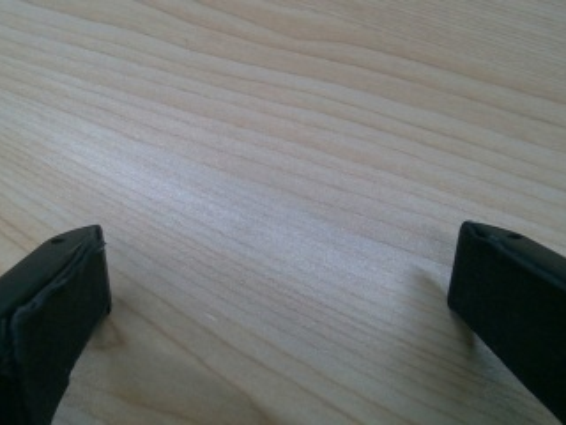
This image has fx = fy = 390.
### Which is farther away in this picture, point x=460, y=105 or point x=124, y=169?
The farther one is point x=460, y=105.

### Find the depth of point x=301, y=142. A rough figure will do.
Roughly 131 millimeters.

### How much distance separates the camera from point x=243, y=408? A rough figure will do.
Roughly 94 millimeters from the viewpoint.

### What's the depth of point x=367, y=154 in this frame? A rough figure will do.
I'd say 131 millimeters.

### Depth estimate for point x=427, y=300, please. A rough figure will do.
111 millimeters, roughly.

### Measure point x=128, y=351 to point x=124, y=169, straight line. A rough figure will do.
Around 56 millimeters.

### Estimate depth: point x=128, y=351. A rough figure will do.
The camera is 97 millimeters from point x=128, y=351.

